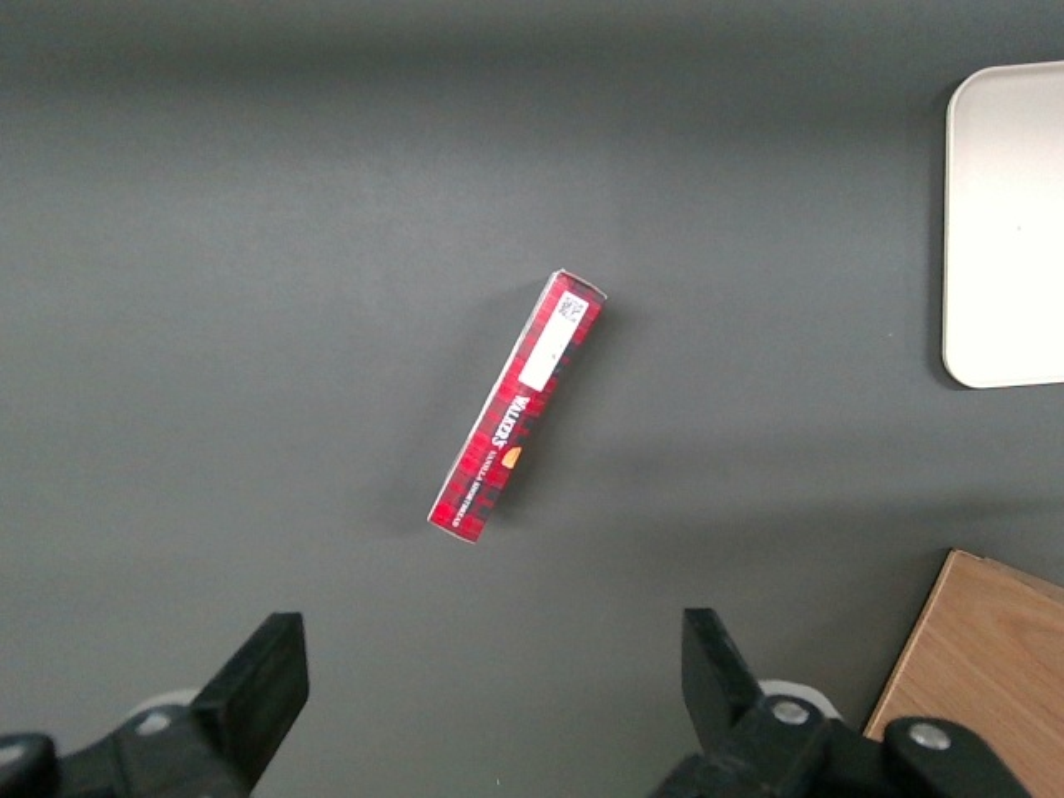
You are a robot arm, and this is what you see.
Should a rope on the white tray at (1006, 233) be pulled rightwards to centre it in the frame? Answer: No
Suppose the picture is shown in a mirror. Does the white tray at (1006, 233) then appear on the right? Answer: No
